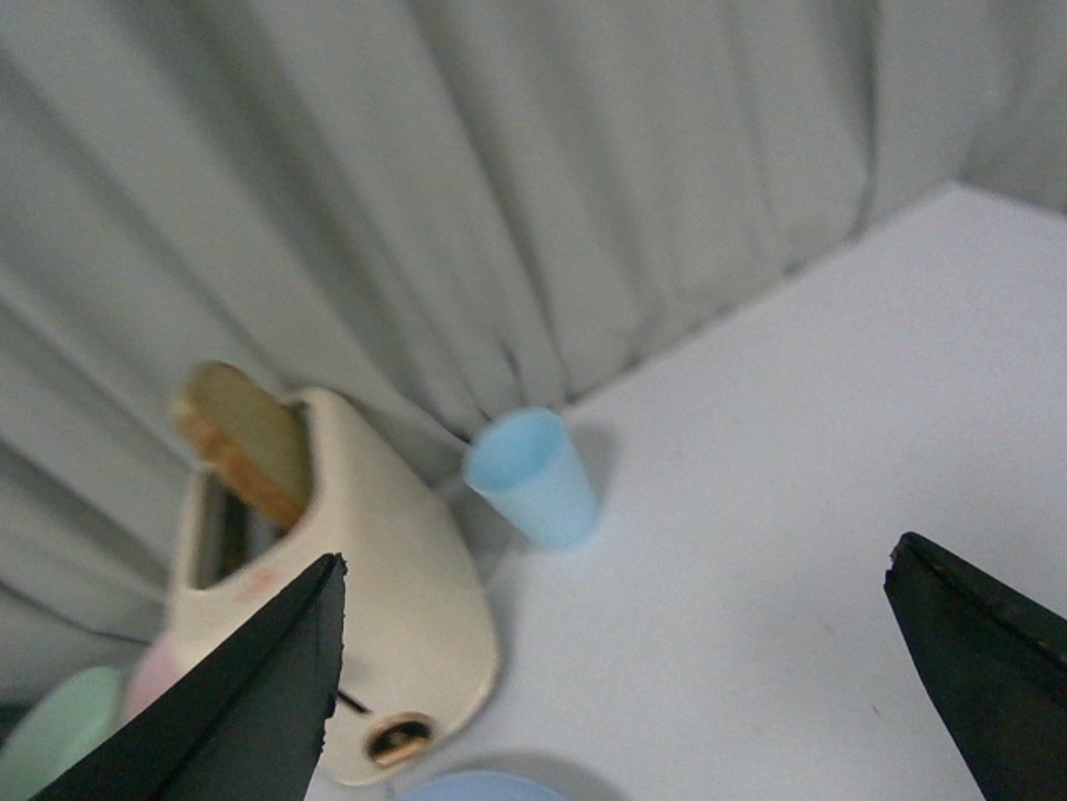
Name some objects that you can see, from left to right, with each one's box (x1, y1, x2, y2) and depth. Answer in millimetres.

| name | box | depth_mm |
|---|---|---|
| gray curtain | [0, 0, 1067, 701] | 436 |
| cream toaster | [168, 389, 498, 786] | 364 |
| bread slice | [173, 362, 312, 531] | 385 |
| light blue cup | [463, 407, 600, 547] | 490 |

